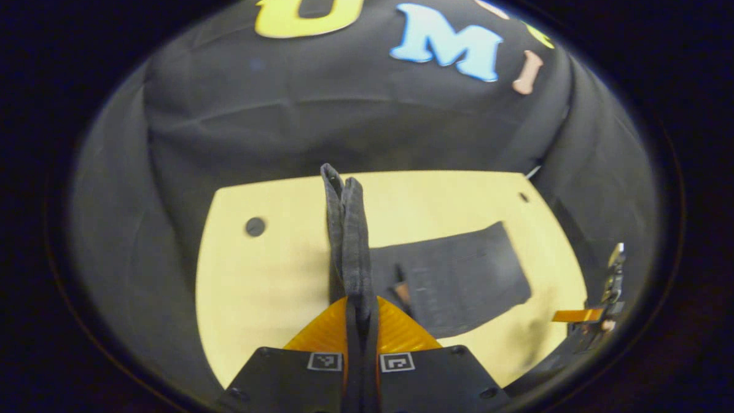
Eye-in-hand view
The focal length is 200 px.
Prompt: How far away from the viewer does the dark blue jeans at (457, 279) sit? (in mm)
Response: 324

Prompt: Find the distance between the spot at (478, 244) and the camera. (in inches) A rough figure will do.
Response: 15

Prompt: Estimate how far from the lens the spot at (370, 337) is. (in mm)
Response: 78

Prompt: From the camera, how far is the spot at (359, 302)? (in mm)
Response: 113

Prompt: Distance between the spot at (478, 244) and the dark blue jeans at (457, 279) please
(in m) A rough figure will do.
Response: 0.11

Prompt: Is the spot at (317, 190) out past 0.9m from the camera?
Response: no

